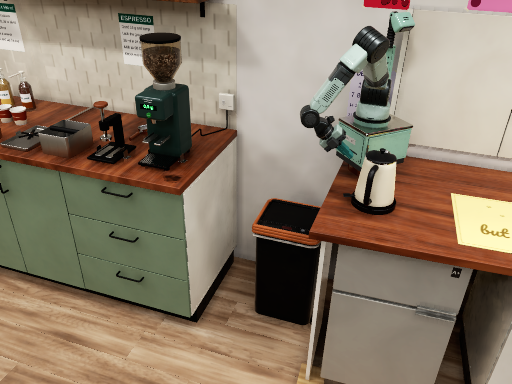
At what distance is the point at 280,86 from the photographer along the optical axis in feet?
7.585

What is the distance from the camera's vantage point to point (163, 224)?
2.100 m

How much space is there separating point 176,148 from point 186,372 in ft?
3.563

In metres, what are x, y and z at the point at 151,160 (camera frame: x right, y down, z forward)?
(-0.488, -0.147, 2.109)

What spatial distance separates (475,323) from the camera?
2.163 meters

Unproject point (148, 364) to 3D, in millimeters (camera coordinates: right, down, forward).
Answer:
(-532, 853, 2231)

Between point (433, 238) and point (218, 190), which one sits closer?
point (433, 238)

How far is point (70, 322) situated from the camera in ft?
8.053

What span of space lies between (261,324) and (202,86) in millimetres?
1339

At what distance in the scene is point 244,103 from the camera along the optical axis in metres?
2.423

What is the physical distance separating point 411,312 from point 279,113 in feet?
3.870

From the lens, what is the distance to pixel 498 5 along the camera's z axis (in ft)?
6.049

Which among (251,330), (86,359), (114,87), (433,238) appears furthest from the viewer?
(114,87)

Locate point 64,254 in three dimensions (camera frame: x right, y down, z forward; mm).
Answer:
(-1039, 339, 2447)

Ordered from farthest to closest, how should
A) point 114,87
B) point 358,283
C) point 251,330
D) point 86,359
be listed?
point 114,87, point 251,330, point 86,359, point 358,283

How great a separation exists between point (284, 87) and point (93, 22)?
1127mm

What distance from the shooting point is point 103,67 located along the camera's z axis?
2.601 m

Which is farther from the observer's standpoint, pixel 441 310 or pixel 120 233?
pixel 120 233

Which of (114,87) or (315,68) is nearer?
(315,68)

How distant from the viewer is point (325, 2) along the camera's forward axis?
6.731 feet

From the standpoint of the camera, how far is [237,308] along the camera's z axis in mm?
2571

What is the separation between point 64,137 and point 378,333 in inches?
70.62

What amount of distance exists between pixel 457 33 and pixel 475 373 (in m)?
1.505
